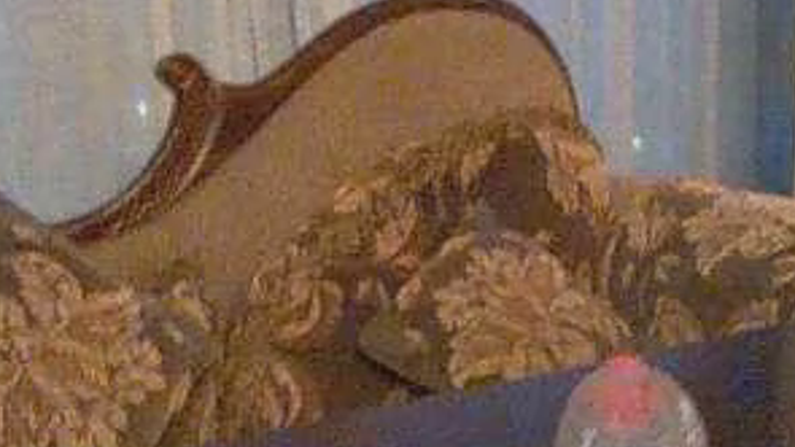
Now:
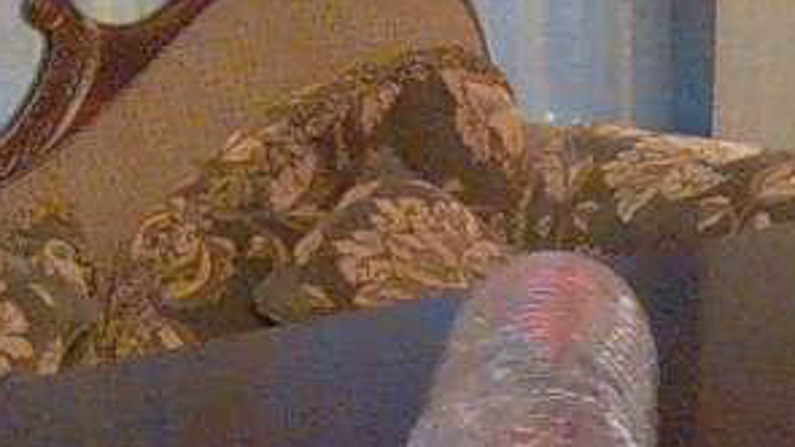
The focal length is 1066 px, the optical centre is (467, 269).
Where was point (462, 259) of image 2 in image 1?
[549, 308]
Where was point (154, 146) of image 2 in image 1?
[270, 196]
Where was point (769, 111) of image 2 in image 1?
out of view
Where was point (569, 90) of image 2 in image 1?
[655, 135]
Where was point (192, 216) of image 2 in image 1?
[305, 263]
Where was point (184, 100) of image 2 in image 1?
[298, 154]
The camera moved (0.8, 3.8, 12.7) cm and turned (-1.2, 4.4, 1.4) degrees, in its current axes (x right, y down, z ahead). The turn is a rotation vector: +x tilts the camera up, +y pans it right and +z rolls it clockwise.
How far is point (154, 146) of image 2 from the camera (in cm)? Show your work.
Same point in image 1: (270, 196)
Lens distortion: small
Corrected for the turn = (270, 196) rotated by (1.2, -4.4, -1.4) degrees = (182, 178)
Shift in y = 178 - 146 = 32 px
Pixels from centre = 178 - 269 = -91 px
Depth = (focal length * move down - pixels from centre * move ahead) / shift = (1066 * 3.8 - (-91) * 12.7) / 32 = (4050.8 - (-1155.7)) / 32 = 5206.5 / 32 = 162.7 cm
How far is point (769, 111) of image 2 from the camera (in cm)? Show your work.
Same point in image 1: out of view, so can't triangulate
Estimated depth ≈ 255.0 cm
